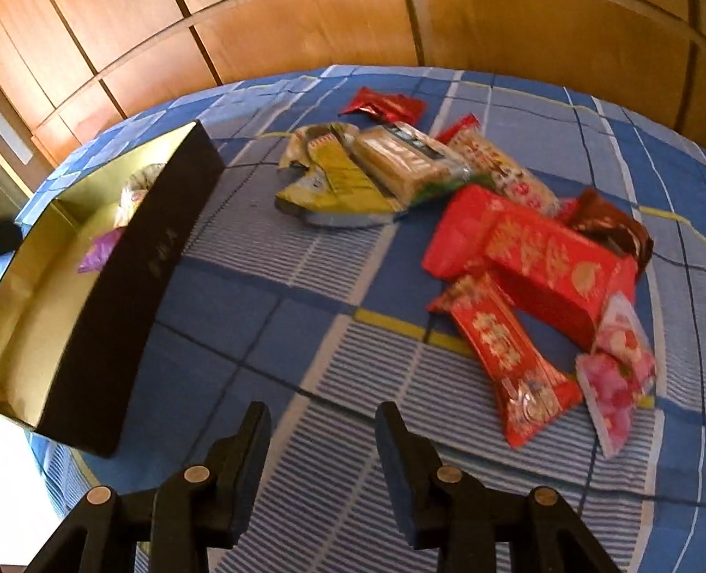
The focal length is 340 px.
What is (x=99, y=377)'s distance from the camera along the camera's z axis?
0.14 meters

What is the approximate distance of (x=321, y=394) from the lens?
0.14 metres

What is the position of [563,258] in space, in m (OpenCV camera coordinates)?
(0.102, -0.016, 0.139)

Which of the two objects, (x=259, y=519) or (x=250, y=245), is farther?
(x=250, y=245)

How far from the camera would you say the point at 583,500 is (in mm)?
93

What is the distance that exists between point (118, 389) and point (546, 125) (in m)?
0.39

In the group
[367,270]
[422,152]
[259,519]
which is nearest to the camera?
[259,519]

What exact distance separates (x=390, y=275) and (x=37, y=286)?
41.5 cm

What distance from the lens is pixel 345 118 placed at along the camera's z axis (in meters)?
0.29

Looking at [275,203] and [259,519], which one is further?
[275,203]

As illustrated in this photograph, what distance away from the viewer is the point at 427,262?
0.17 m

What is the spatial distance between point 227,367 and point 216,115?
0.38 meters

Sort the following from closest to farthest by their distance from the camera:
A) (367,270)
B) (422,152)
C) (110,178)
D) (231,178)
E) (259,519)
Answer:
(259,519) → (367,270) → (422,152) → (231,178) → (110,178)

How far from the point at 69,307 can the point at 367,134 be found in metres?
0.30

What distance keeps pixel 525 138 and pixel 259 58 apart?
45.3cm

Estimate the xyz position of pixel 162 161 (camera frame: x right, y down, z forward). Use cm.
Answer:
(-18.9, -13.3, 28.4)

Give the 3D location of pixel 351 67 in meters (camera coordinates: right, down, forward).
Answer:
(0.005, -0.300, 0.386)

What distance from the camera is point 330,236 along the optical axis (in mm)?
201

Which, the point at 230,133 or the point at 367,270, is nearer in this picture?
the point at 367,270

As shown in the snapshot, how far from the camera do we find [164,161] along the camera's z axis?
28.4 centimetres

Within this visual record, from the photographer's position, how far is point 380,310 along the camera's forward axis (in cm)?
16.6

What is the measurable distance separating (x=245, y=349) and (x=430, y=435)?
100mm

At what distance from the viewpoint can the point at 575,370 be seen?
129mm
